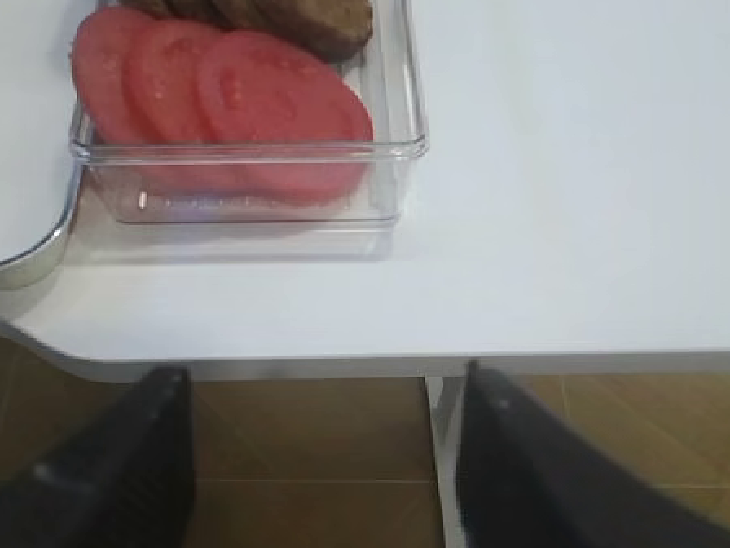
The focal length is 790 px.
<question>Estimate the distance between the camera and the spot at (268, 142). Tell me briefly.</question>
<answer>29.2 cm.</answer>
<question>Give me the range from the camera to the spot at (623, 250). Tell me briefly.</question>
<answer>Depth: 33.8 cm.</answer>
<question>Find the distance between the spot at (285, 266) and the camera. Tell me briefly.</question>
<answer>Looks like 32.2 cm.</answer>
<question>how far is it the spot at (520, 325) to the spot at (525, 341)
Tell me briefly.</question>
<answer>0.7 cm</answer>
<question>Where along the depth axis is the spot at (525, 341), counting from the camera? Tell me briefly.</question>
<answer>That's 30.9 cm.</answer>
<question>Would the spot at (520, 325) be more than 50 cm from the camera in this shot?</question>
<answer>nope</answer>
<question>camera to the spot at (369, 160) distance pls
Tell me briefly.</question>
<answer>It's about 29.8 cm away.</answer>
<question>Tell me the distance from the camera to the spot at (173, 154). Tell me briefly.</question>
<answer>It's 29.1 cm away.</answer>
